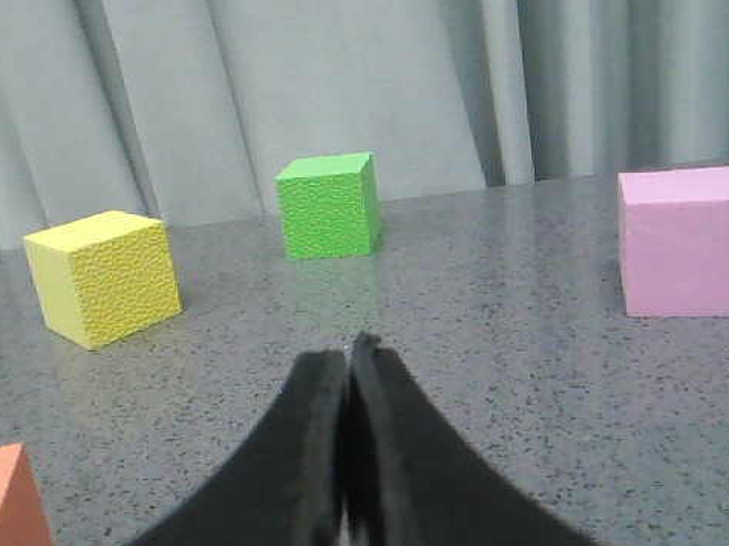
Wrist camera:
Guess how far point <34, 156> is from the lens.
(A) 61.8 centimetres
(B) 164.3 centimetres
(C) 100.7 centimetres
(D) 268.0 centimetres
(A)
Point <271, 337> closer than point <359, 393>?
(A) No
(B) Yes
(A)
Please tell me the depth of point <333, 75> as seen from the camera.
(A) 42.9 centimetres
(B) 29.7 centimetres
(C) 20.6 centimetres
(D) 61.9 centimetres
(D)
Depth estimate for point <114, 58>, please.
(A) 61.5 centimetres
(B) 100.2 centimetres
(A)
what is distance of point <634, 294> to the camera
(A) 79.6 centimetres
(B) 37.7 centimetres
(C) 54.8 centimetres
(B)
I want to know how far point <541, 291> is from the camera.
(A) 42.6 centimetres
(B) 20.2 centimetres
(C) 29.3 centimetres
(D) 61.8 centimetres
(A)
